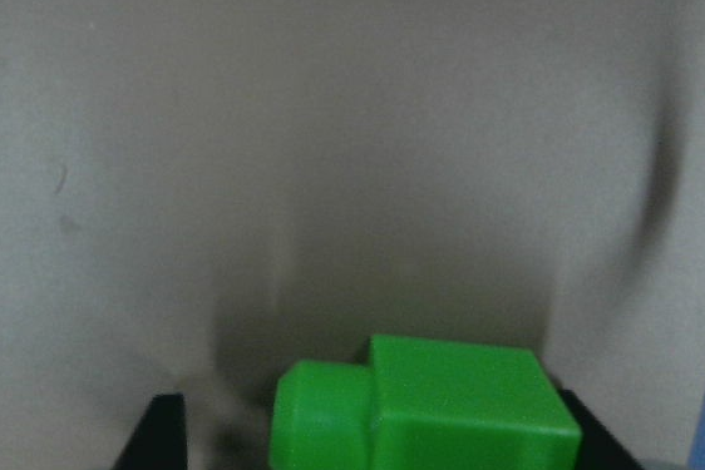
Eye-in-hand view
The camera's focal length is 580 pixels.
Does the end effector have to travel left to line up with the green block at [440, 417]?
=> no
